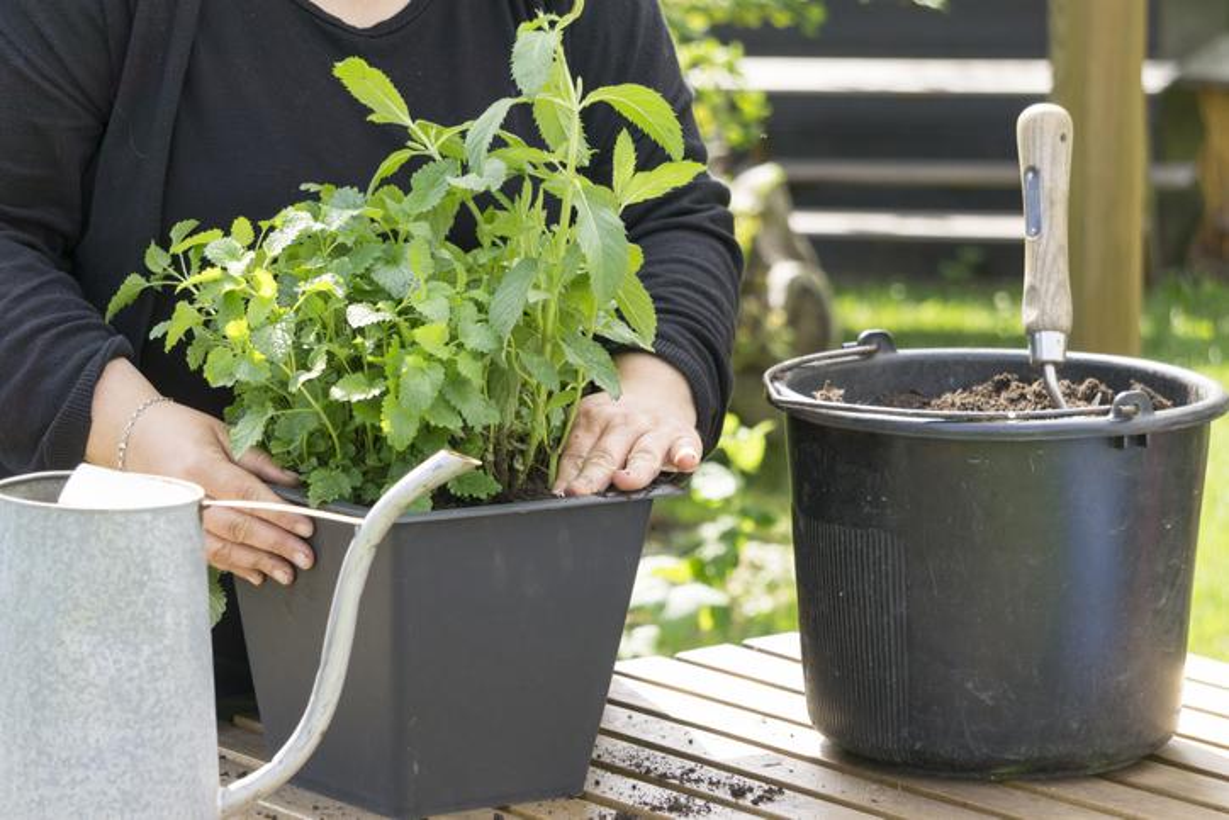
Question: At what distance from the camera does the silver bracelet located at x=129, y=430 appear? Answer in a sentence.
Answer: It's 6.4 feet away.

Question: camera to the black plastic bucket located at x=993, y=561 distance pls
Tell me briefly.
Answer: Looks like 6.4 feet.

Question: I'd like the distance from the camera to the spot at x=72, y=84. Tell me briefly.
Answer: 6.8 feet from the camera.

